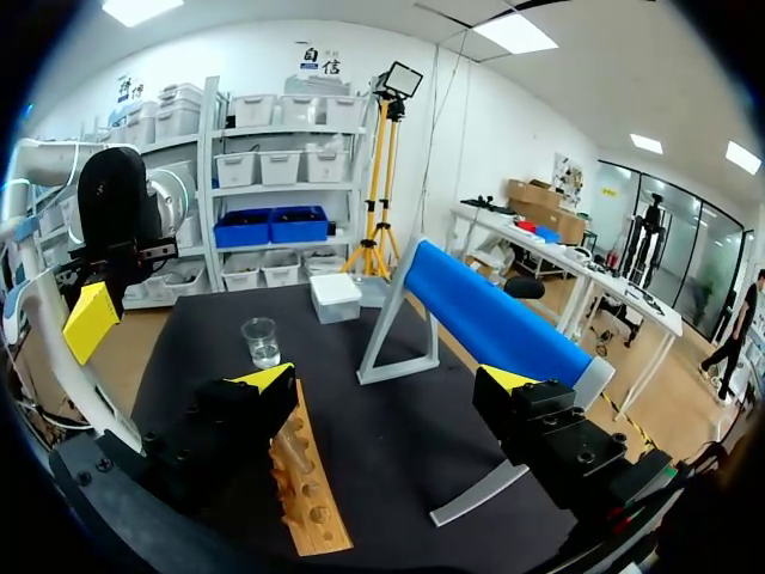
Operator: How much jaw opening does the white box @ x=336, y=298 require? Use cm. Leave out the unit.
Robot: 11.9
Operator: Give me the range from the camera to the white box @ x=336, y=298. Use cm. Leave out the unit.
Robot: 57.6
